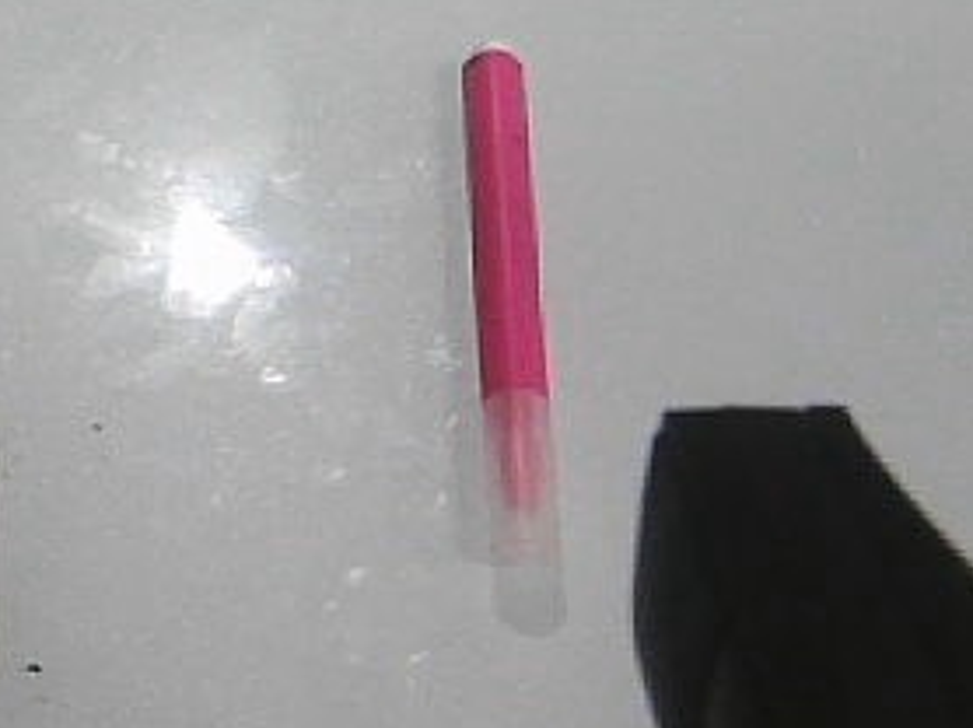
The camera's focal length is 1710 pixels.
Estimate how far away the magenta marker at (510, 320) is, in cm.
41.6
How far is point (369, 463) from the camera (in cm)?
38.4
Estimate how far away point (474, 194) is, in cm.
41.3
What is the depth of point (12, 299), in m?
0.409
